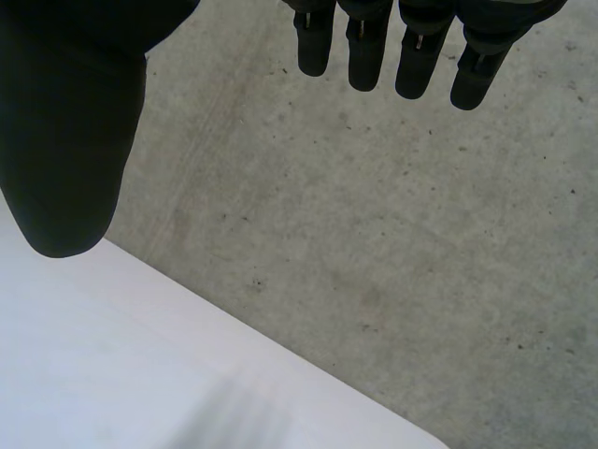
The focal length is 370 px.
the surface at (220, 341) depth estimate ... 56.7 cm
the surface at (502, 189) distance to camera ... 59.0 cm
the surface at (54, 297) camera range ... 45.7 cm
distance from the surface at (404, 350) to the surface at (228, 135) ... 48.4 cm
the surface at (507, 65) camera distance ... 57.6 cm
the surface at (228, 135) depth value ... 65.3 cm
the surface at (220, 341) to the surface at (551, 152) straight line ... 59.6 cm
